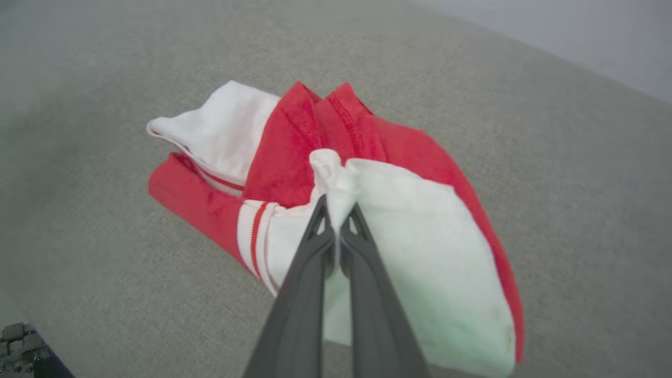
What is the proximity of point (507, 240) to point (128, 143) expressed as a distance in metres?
0.302

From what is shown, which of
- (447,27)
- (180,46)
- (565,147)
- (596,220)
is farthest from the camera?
(447,27)

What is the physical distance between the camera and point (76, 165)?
206 mm

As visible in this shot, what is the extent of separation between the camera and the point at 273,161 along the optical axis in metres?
0.137

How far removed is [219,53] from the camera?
255 mm

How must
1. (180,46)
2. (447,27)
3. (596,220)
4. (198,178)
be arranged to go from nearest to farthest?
(198,178) → (596,220) → (180,46) → (447,27)

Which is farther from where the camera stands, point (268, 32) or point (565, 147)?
point (268, 32)

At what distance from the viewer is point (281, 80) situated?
238mm

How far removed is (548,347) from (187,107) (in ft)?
1.033

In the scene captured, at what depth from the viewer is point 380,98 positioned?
0.230 m

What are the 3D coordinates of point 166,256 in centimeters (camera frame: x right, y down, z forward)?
(-11.7, 4.9, 17.6)

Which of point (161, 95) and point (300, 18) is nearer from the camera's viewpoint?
point (161, 95)

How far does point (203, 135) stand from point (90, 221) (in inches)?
5.24

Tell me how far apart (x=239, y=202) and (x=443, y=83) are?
21.7cm

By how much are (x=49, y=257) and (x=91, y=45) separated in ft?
0.755

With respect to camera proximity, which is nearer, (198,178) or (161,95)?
(198,178)

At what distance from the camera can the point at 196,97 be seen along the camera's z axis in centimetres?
22.7

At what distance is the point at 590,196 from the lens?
19.0cm

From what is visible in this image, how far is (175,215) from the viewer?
0.186 meters

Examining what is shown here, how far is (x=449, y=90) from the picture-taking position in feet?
0.780

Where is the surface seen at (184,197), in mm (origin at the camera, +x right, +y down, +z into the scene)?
(-82, 6, 138)

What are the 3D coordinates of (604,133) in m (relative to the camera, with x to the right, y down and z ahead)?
(0.248, -0.048, 0.223)

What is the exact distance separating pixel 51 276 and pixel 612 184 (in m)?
0.435
